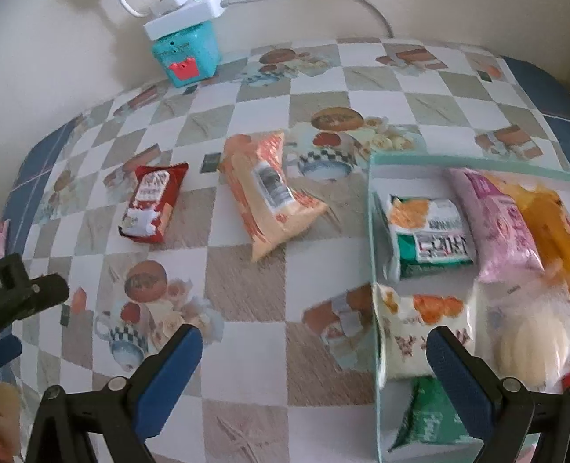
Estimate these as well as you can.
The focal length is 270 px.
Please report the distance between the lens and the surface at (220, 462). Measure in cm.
14.2 centimetres
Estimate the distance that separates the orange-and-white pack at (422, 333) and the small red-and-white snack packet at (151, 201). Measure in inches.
9.2 inches
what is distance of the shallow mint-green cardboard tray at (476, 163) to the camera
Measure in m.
0.181 metres
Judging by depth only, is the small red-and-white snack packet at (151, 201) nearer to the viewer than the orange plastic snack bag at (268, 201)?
No
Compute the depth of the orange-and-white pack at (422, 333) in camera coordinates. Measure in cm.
13.3 centimetres
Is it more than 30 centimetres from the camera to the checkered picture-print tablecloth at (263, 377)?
No
